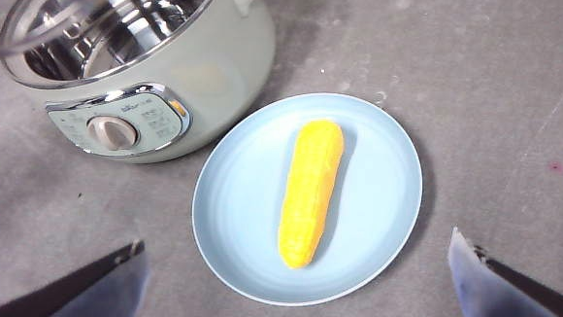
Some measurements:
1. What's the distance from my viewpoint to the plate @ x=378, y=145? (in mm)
Approximately 388 millimeters
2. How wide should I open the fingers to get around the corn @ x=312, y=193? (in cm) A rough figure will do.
Approximately 4 centimeters
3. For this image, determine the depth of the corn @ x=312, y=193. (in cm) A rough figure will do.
Approximately 35 centimeters
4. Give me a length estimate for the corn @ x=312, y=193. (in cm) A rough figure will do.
Approximately 13 centimeters
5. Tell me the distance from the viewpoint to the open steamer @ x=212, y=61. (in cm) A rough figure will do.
Approximately 37 centimeters
